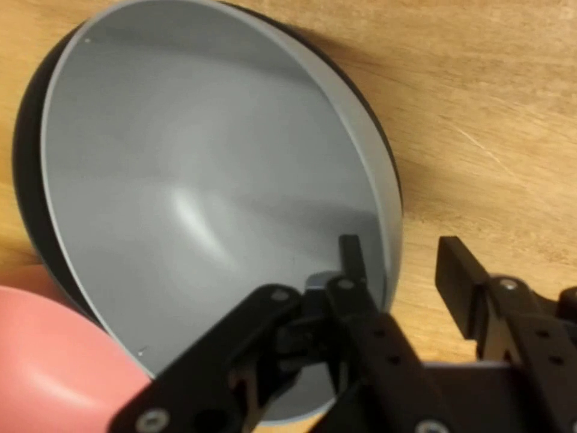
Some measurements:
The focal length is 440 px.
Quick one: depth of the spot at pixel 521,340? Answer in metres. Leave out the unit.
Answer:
0.091
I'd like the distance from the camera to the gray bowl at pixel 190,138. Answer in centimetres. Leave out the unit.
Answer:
23.1
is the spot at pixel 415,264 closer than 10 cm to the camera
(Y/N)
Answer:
N
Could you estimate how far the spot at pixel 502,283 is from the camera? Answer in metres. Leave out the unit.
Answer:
0.123
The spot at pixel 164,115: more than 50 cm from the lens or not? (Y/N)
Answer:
N
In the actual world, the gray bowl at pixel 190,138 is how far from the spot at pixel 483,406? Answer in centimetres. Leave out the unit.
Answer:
18.9
